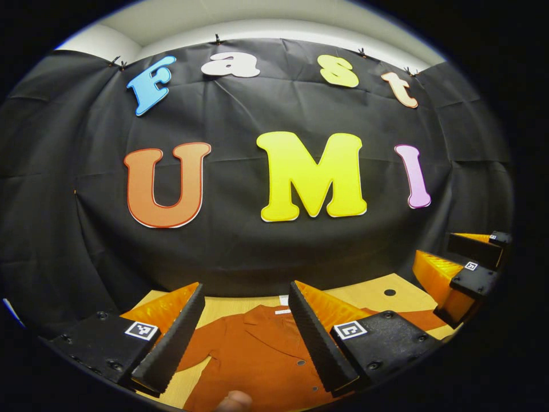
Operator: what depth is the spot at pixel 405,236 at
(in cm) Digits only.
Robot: 58.9
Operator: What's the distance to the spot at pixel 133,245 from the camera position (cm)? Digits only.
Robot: 45.5
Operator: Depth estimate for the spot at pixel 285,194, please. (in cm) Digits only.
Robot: 50.8
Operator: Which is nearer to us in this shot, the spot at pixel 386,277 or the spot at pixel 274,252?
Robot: spot at pixel 274,252
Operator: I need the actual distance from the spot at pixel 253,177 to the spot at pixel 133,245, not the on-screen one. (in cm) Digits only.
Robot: 46.8
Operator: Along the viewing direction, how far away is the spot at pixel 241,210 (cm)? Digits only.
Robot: 48.8
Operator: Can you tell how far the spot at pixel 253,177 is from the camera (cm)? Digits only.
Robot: 49.8
